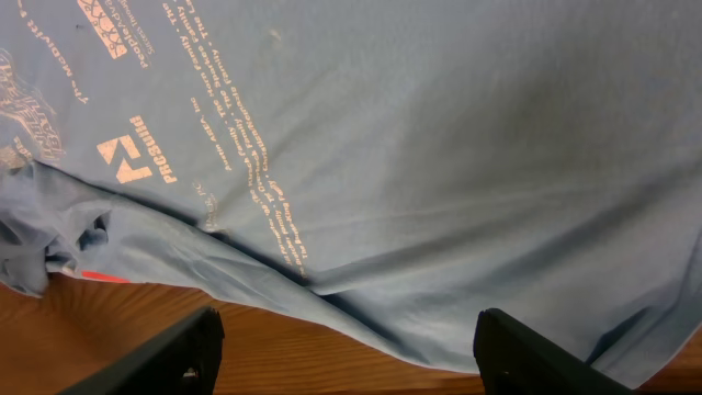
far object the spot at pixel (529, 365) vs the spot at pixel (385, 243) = spot at pixel (385, 243)
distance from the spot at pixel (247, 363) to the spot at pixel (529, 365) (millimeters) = 371
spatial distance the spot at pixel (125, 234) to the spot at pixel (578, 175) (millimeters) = 362
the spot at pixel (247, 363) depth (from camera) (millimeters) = 378
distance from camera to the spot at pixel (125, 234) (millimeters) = 330
